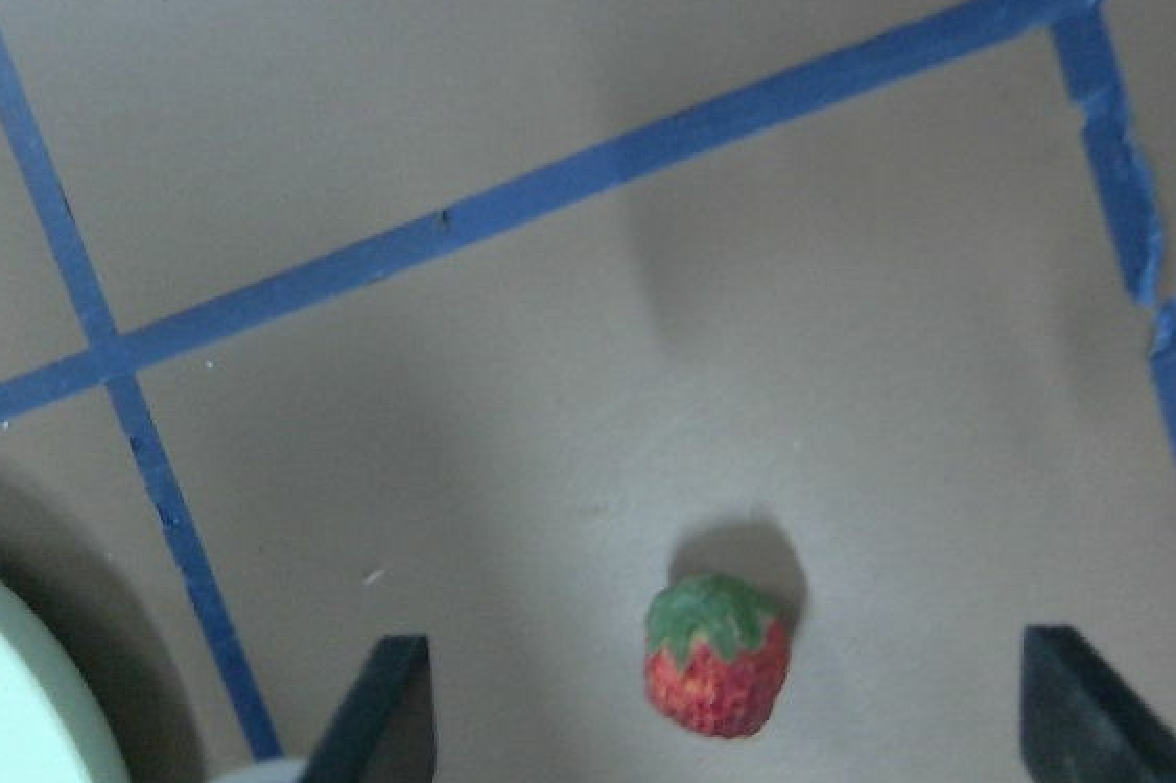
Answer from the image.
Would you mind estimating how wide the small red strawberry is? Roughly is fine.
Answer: 3 cm
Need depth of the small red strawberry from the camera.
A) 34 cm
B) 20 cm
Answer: B)
